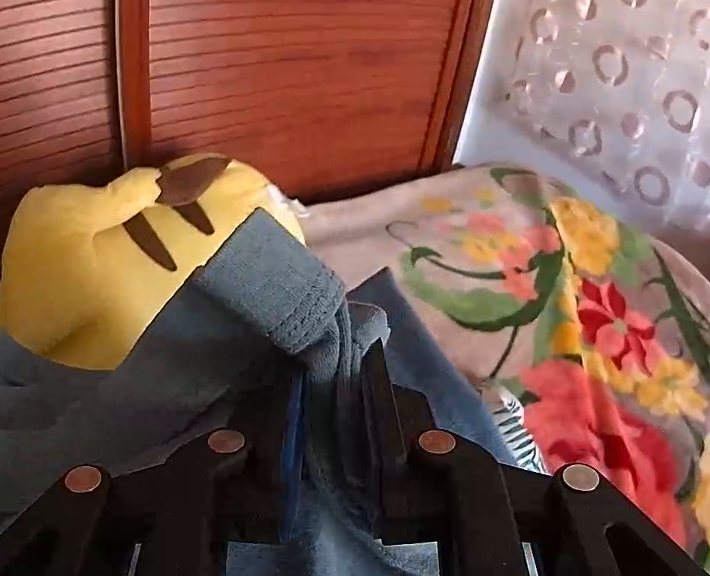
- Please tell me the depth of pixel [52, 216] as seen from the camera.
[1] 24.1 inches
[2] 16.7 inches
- [2] 16.7 inches
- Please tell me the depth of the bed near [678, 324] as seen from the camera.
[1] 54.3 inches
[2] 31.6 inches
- [2] 31.6 inches
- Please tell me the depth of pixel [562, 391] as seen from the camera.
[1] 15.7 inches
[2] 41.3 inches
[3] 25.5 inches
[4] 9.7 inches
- [3] 25.5 inches
